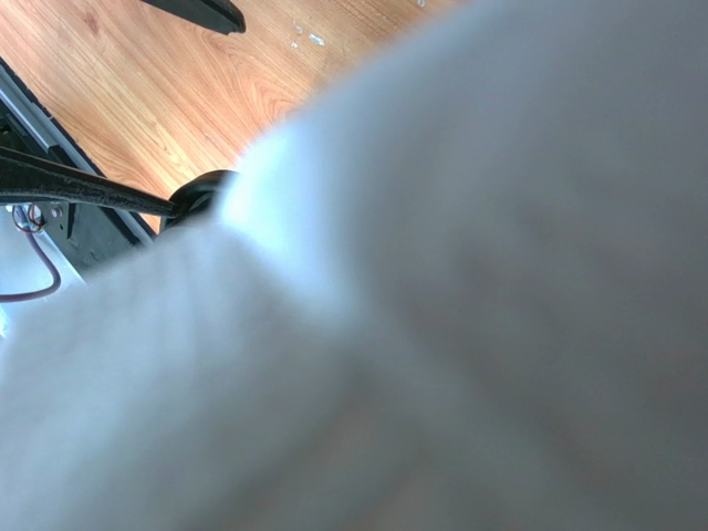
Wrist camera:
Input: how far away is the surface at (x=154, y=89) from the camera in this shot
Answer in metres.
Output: Depth: 0.30 m.
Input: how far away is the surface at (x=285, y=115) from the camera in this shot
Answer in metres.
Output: Depth: 0.25 m.
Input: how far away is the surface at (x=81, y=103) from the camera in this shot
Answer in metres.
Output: Depth: 0.36 m.
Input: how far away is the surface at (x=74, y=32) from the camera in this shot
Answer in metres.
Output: Depth: 0.33 m.
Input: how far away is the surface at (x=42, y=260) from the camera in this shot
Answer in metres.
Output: Depth: 0.51 m.
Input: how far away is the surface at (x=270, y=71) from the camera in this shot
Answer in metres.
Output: Depth: 0.24 m.
